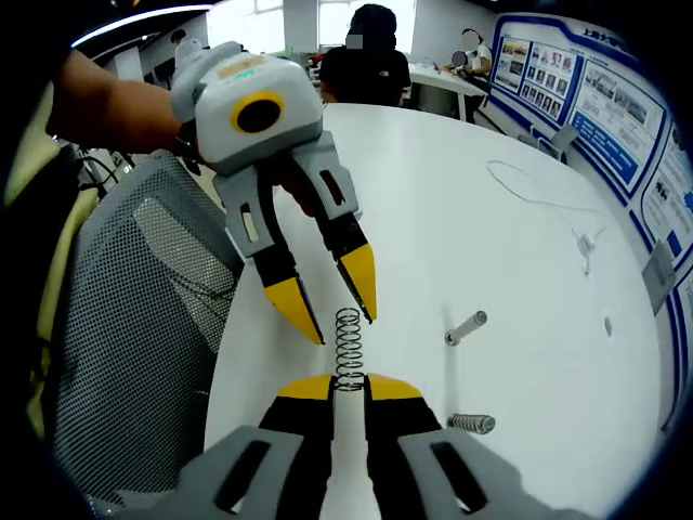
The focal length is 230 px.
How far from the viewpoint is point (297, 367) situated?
18.7cm

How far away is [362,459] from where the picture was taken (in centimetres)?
14.2

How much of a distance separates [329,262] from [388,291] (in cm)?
7.1

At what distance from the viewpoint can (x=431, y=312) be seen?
8.65 inches

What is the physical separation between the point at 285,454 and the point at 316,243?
0.234 m

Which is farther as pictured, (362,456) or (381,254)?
(381,254)

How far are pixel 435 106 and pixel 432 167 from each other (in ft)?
7.923

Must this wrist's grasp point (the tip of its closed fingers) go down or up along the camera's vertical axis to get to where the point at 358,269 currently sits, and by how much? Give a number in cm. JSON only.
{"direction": "up", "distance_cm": 6.1}

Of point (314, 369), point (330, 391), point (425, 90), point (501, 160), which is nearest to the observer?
point (330, 391)

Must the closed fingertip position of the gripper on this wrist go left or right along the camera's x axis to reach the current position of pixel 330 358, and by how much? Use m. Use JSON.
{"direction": "left", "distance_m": 0.022}

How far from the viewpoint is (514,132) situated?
86.58 inches

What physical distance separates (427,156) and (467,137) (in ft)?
0.779

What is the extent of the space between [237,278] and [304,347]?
133 millimetres

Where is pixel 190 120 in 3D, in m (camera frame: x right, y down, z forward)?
(-0.097, -0.089, 0.091)

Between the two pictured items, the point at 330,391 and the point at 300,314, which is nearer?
the point at 330,391

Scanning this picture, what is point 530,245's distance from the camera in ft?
0.919

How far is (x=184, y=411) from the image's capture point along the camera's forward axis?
0.155 meters

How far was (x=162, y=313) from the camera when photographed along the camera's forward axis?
163 mm

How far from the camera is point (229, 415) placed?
0.155m

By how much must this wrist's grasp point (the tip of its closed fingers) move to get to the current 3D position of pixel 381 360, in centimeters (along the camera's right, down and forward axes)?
(2.4, 2.1, 6.8)

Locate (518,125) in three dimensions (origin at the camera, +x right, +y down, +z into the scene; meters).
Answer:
(2.356, -2.014, 2.086)

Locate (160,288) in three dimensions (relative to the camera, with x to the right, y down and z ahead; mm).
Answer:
(-183, 20, 164)

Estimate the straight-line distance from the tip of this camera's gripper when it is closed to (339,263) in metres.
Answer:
0.066

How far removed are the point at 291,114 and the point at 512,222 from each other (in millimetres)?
364

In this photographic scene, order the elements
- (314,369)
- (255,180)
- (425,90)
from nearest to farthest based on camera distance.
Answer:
1. (255,180)
2. (314,369)
3. (425,90)

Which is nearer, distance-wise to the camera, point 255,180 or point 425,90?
point 255,180

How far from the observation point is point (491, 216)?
309 millimetres
